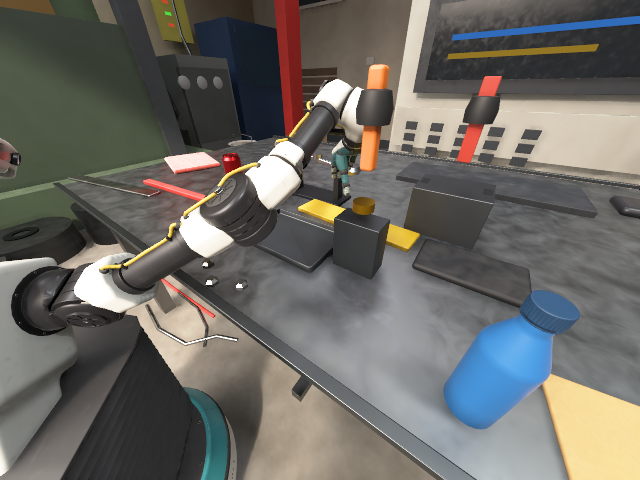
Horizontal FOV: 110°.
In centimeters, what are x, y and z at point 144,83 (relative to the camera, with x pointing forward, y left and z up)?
(246.4, 192.9, 172.0)

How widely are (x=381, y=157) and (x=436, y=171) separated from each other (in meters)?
0.378

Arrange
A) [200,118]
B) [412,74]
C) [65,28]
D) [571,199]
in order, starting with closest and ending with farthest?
[571,199], [412,74], [65,28], [200,118]

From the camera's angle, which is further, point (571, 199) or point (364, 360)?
point (571, 199)

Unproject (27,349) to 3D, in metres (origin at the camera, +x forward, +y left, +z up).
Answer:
(0.374, 0.489, -0.183)

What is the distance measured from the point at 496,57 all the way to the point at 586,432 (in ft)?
6.631

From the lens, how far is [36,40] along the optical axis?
1.845 m

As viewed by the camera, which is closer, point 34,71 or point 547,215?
point 547,215

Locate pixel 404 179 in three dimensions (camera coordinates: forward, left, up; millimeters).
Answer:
(986, -372, 266)

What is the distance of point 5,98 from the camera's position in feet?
5.947

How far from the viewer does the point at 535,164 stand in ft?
5.428

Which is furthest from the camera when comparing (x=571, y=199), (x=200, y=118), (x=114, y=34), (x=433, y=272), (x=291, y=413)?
(x=200, y=118)

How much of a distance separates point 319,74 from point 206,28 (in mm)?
2345

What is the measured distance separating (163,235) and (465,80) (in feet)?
6.868

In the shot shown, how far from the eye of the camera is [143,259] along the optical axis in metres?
0.377

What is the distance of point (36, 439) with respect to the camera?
1.286 ft

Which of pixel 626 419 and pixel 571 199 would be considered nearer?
pixel 626 419

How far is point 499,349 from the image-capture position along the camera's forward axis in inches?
8.50

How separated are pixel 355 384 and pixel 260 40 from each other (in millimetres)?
6036

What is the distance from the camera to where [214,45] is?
4320mm

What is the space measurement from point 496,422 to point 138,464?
0.746m

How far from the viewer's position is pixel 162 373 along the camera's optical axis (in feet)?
2.125

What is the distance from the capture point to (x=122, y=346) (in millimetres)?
540
